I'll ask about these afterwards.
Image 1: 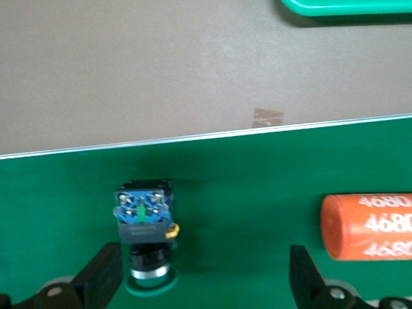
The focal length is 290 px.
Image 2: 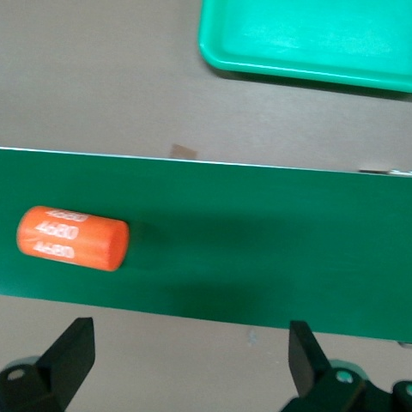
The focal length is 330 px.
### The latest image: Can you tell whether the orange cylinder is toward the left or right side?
Left.

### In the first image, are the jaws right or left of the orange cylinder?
Left.

